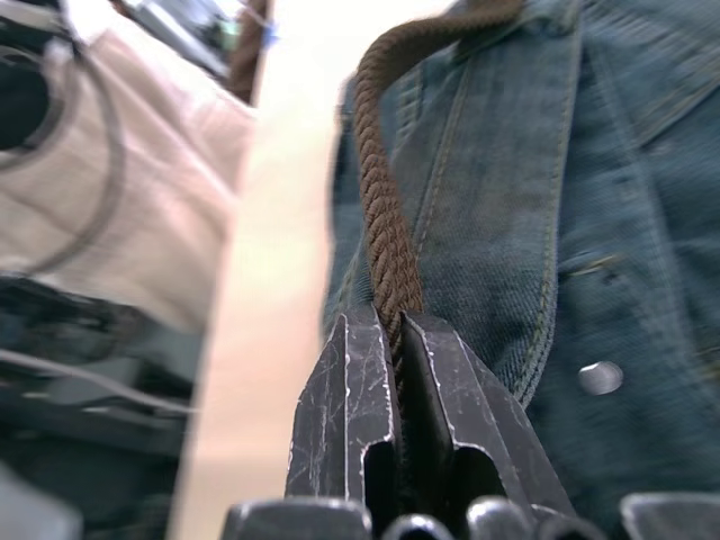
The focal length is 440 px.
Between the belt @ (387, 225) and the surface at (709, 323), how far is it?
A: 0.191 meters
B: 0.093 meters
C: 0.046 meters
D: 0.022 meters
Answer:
B
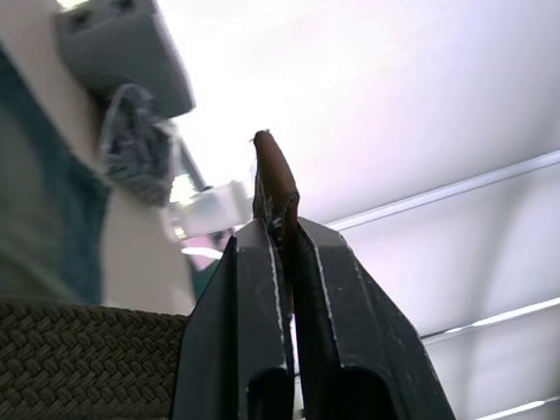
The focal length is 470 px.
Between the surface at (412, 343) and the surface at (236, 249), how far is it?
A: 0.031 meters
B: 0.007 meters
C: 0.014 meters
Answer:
A
